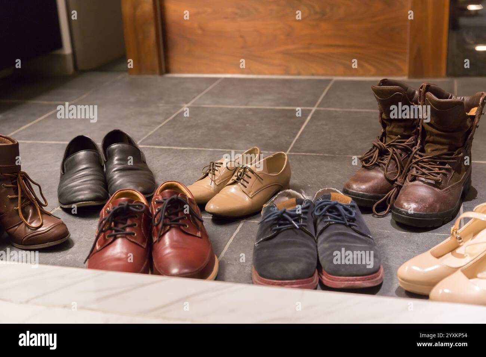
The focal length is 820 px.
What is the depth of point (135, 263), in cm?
138.8
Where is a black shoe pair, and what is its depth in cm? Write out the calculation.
Pixel: (314, 240)
Edges: (257, 233), (378, 253)
Size in the image = √((378 - 257)² + (253 - 233)²) = 123 px
Real size ≈ 21.2 cm
Distance = focal length × real size / size in the image = 820 × 21.2 / 123 = 141.3 cm
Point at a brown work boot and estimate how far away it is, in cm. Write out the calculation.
Pixel: (386, 144)
Edges: (367, 206), (406, 85)
Size in the image = √((406 - 367)² + (206 - 85)²) = 127 px
Real size ≈ 25.5 cm
Distance = focal length × real size / size in the image = 820 × 25.5 / 127 = 164.6 cm
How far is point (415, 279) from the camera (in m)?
1.34
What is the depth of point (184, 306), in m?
1.28
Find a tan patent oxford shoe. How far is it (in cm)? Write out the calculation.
Pixel: (251, 187)
Edges: (210, 213), (288, 163)
Size in the image = √((288 - 210)² + (213 - 163)²) = 93 px
Real size ≈ 18.5 cm
Distance = focal length × real size / size in the image = 820 × 18.5 / 93 = 163.1 cm
